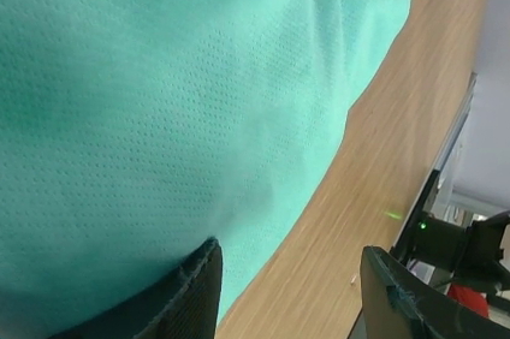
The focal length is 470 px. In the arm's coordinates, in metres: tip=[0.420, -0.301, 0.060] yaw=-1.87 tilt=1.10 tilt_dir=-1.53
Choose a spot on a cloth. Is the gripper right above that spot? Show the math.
Cloth: pixel (143, 71)
Going straight down, the gripper lands at: (237, 226)
Error right in the picture ≈ -0.026 m
Error up in the picture ≈ 0.061 m
Picture right, in the arm's axes = (cos(yaw), sin(yaw)) = (cos(-1.87), sin(-1.87)) = (-0.295, -0.956)
Picture up, in the arm's axes = (-sin(yaw), cos(yaw)) = (0.956, -0.295)
Move = error right × picture right + error up × picture up = -0.026 × (-0.295, -0.956) + 0.061 × (0.956, -0.295) = (0.066, 0.007) m
Goal = tip + move = (0.420, -0.301) + (0.066, 0.007) = (0.486, -0.294) m
Distance to move = √(0.066² + 0.007²) = 0.066 m
Lined up (within 0.02 m)? 0.066 ≥ 0.02, so no
